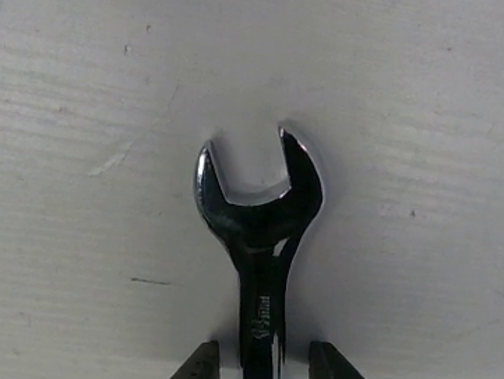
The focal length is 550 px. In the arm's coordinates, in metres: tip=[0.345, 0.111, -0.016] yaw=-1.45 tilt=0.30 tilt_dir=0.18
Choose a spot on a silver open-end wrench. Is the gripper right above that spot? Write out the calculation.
Silver open-end wrench: pixel (263, 309)
Going straight down, the gripper lands at: (263, 355)
Offset right in the picture ≈ 0.000 m
Offset up in the picture ≈ 0.017 m
Picture right, in the arm's axes = (cos(yaw), sin(yaw)) = (cos(-1.45), sin(-1.45)) = (0.121, -0.993)
Picture up, in the arm's axes = (-sin(yaw), cos(yaw)) = (0.993, 0.121)
Move = offset right × picture right + offset up × picture up = 0.000 × (0.121, -0.993) + 0.017 × (0.993, 0.121) = (0.017, 0.002) m
Target = tip + move = (0.345, 0.111) + (0.017, 0.002) = (0.362, 0.113) m
Length of the move = √(0.017² + 0.002²) = 0.017 m
Lined up (within 0.02 m)? 0.017 < 0.02, so yes
